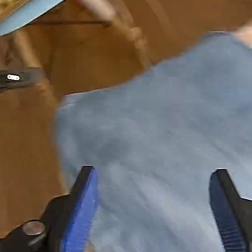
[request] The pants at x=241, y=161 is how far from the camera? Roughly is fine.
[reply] 0.21 meters
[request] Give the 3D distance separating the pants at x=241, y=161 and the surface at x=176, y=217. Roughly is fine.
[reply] 0.07 meters
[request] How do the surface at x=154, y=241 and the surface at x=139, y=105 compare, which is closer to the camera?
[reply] the surface at x=154, y=241
